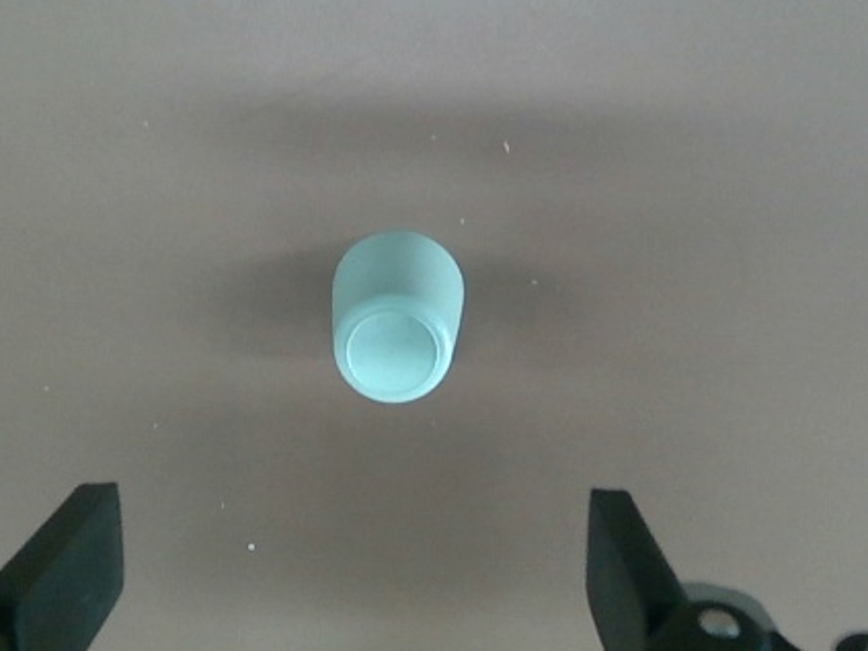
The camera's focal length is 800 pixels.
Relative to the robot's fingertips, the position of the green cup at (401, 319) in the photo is higher.
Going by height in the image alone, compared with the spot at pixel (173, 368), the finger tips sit lower.
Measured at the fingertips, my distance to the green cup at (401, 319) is 205 mm.
